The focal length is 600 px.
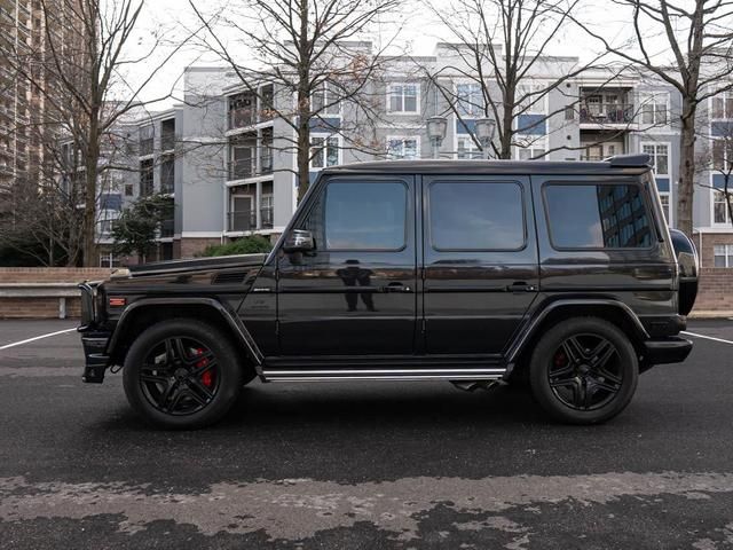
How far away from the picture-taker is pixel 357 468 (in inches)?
157

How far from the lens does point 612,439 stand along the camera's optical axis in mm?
4586

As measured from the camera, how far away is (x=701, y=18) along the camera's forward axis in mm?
15305

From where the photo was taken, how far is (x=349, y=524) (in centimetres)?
315

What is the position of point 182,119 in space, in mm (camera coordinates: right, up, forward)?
(-12597, 10635, 41312)

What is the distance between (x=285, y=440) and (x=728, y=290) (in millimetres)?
15648

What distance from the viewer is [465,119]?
33.8 metres

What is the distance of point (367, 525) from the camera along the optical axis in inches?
124

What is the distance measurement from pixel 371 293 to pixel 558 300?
146cm

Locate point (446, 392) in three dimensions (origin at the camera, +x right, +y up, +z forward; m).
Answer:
(0.84, -1.24, 6.37)

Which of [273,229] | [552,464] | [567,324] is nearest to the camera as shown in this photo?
[552,464]

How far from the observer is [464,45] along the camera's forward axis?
19688 mm

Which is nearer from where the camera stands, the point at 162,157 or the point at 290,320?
the point at 290,320

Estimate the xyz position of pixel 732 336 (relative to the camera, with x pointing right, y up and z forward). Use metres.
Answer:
(6.86, -1.15, 11.30)

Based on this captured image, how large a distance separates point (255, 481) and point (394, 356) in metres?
1.51

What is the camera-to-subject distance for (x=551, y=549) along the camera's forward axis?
2873mm

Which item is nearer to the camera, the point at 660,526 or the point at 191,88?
the point at 660,526

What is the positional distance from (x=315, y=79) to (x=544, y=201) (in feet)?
41.2

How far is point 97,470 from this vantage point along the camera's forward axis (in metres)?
3.94

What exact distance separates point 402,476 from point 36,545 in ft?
6.71

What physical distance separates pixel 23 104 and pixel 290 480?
2460 centimetres

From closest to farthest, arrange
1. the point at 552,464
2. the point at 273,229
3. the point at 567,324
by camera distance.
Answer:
1. the point at 552,464
2. the point at 567,324
3. the point at 273,229

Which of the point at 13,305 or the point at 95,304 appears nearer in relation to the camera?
the point at 95,304
